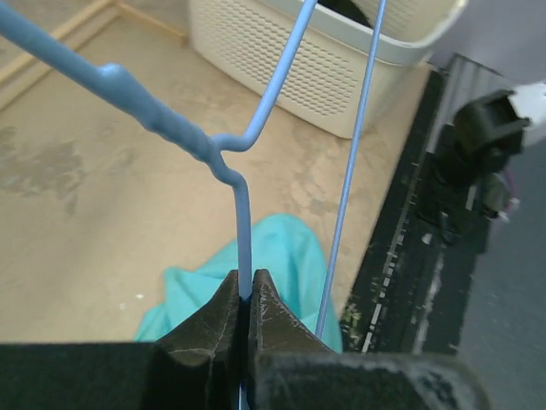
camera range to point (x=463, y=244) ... 53.0 cm
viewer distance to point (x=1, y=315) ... 40.1 cm
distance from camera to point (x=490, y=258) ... 52.8 cm
